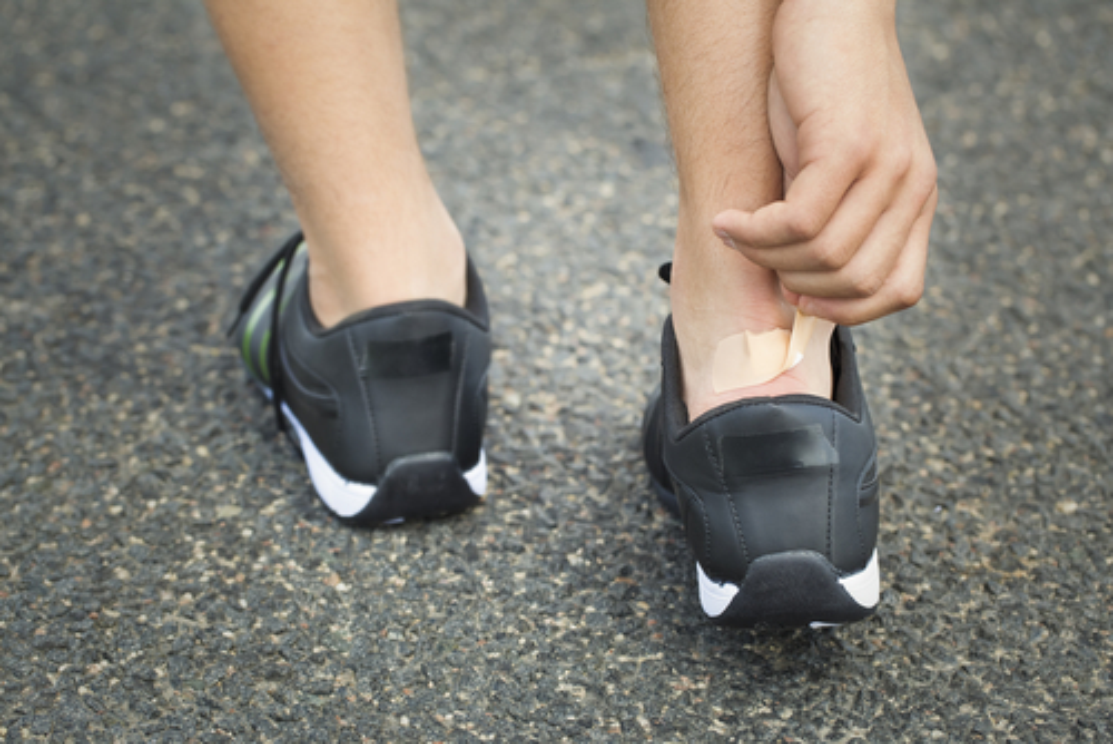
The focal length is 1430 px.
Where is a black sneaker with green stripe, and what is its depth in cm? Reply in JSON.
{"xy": [372, 393], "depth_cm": 61.7}
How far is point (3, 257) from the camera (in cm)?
80.1
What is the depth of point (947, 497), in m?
0.658
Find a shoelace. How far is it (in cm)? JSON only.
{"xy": [274, 317], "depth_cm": 66.2}
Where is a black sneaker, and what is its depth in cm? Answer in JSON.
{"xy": [773, 497], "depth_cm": 55.3}
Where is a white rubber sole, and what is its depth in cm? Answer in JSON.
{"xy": [355, 491], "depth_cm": 62.6}
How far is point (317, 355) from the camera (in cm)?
62.9
